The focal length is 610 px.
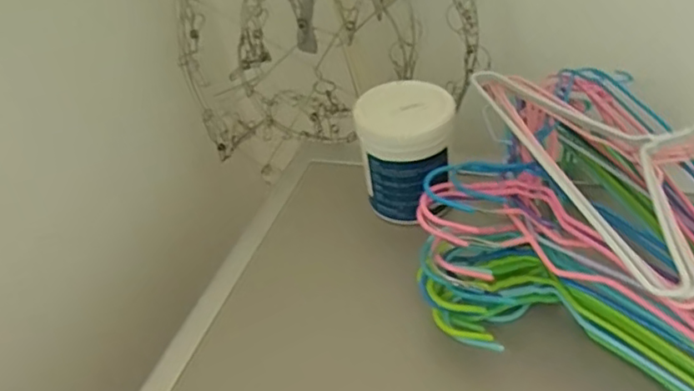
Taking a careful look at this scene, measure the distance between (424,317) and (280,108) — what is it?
32.5 cm

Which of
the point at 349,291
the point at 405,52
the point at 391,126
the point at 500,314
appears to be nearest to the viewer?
the point at 500,314

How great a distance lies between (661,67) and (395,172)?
534mm

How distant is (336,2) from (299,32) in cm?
5.5

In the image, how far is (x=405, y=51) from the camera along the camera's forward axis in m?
0.731

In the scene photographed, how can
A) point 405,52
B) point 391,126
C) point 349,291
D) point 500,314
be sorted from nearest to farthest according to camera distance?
point 500,314 → point 391,126 → point 349,291 → point 405,52

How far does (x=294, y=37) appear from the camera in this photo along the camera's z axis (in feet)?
2.411

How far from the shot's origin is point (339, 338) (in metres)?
0.616

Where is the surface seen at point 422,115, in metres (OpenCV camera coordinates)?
(0.071, -0.074, 0.570)

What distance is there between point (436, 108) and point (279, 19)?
0.855ft

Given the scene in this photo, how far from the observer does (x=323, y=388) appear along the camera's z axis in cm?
60.7

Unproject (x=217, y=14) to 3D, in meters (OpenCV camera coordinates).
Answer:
(-0.152, -0.213, 0.746)

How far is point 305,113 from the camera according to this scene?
30.45 inches

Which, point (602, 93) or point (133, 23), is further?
point (133, 23)

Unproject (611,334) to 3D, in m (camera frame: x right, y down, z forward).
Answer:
(0.211, 0.111, 0.470)

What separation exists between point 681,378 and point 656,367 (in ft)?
0.063

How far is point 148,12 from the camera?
0.772 m

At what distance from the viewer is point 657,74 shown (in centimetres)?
87.3

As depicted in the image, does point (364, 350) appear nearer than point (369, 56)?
Yes

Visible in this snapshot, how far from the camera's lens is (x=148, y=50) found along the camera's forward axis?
83.1 cm

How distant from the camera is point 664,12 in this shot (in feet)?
2.784

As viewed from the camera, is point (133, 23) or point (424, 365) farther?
point (133, 23)

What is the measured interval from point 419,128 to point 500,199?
0.375ft
